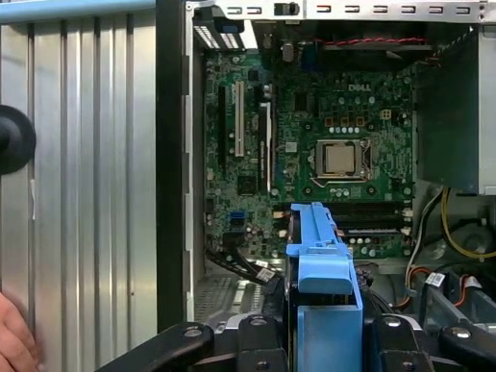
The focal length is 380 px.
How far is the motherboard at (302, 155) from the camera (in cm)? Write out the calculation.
True size ≈ 24.3 cm
Endpoints: (206, 155), (412, 155)
Size in the image = 412 − 206 = 206 px
Depth = focal length × true size / size in the image = 380 × 24.3 / 206 = 44.8 cm
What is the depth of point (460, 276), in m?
0.437
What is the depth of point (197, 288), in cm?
40.0
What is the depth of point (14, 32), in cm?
45.4
